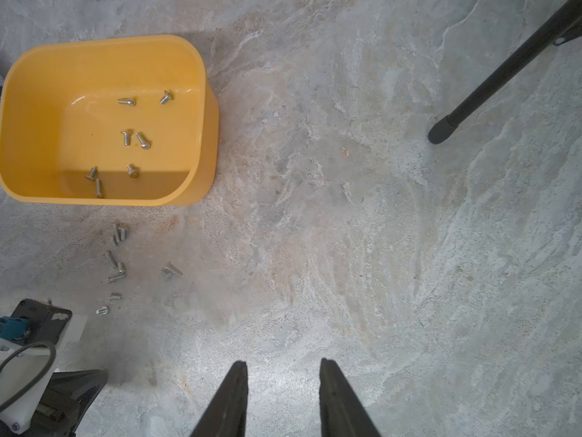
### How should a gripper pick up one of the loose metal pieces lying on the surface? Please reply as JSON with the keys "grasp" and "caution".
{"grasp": "close the fingertips gently across the shaft of a single screw", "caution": "avoid nudging the neighbouring screws or pressing hard into the surface"}

### How far is pixel (189,200) from me, looking through this camera? Answer in a sentence.
It's about 265 millimetres away.

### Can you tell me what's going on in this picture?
A yellow-orange tub with several small metal screws in it sits at the upper left of a grey, stone-patterned surface, and more screws lie loose below it. Two dark gripper fingers reach in from the bottom edge, with part of another device at the lower left. A black pole with a rounded tip comes in from the upper right.

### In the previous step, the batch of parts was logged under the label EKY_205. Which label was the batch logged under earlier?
EKY_205

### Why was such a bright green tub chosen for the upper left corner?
The tub in the upper left is actually yellow-orange, not green.

